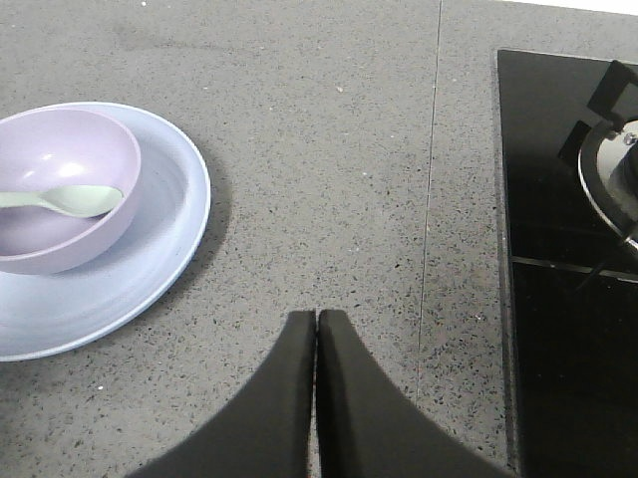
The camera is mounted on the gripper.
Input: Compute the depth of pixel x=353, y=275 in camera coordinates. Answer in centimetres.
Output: Around 34.9 centimetres.
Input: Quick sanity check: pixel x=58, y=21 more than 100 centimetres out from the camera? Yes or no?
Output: No.
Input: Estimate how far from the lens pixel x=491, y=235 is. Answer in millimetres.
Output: Around 371 millimetres.
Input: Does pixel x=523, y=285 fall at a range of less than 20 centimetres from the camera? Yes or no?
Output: No.
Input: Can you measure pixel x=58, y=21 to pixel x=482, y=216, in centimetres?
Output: Around 50.1 centimetres.
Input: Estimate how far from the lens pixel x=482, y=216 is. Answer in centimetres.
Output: Around 38.2 centimetres.
